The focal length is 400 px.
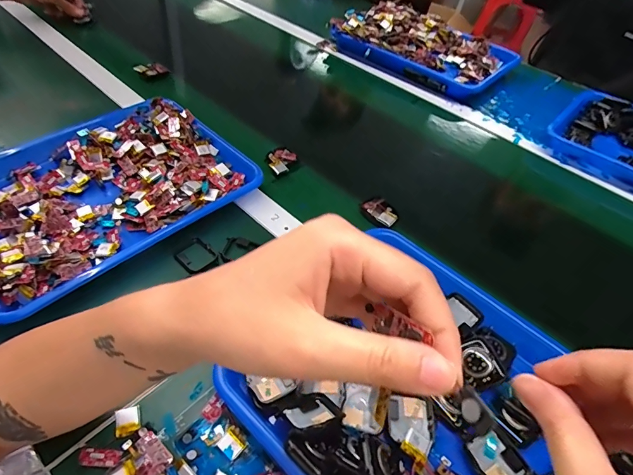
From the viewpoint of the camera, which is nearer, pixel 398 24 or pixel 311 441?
pixel 311 441

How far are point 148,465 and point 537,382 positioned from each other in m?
0.259

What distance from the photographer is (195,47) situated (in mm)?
1313

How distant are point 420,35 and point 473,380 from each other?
2.494 feet

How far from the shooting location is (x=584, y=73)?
0.999m

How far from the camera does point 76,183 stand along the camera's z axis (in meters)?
0.470

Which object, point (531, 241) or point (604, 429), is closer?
point (604, 429)

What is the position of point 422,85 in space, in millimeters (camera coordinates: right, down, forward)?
(201, -295, 799)

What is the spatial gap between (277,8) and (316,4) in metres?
0.397

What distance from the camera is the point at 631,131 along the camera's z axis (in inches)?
28.59

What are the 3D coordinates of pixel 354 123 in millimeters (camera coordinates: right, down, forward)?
(142, -452, 1602)

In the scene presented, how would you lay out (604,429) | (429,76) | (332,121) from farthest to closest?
(332,121) → (429,76) → (604,429)

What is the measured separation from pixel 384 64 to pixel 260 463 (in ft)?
2.466

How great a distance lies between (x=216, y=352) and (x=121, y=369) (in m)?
0.072

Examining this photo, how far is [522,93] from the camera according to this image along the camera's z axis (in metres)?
0.823

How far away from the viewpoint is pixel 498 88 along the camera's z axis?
828 millimetres

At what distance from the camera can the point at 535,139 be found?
69.3cm

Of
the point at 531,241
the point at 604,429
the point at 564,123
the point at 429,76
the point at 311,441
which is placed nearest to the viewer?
the point at 604,429

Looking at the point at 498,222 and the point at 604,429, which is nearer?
the point at 604,429

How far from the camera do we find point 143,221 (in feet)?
1.406

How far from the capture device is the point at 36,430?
230 mm

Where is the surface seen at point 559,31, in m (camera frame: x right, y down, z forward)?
(0.573, -0.492, 1.025)

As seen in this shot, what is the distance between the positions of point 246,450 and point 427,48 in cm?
82.7
